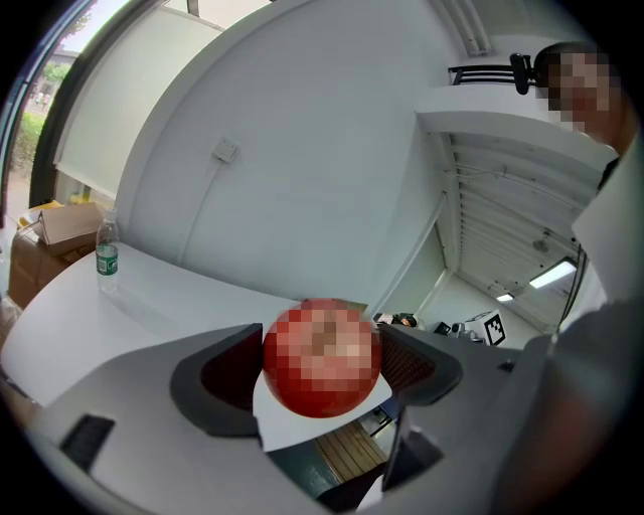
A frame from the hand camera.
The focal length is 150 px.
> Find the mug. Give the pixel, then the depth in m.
Can't see any mug
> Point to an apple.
(322, 359)
